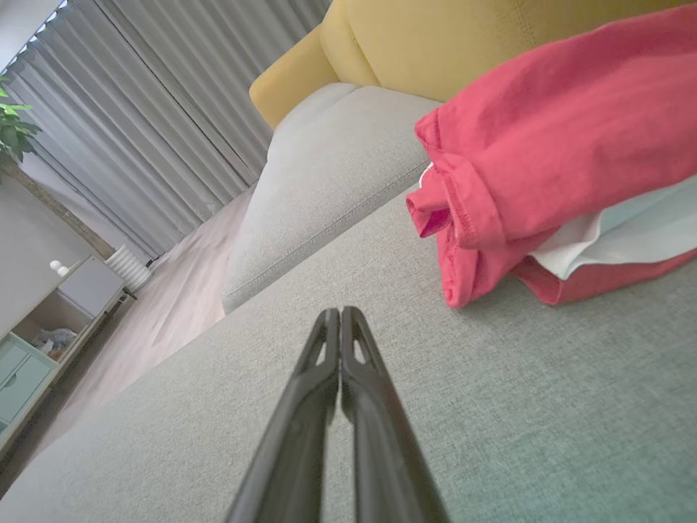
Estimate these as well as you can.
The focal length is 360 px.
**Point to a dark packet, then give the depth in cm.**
No dark packet in this image

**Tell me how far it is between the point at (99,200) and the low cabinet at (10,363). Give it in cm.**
219 centimeters

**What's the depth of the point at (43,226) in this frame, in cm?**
290 centimeters

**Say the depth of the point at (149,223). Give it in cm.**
367 centimeters

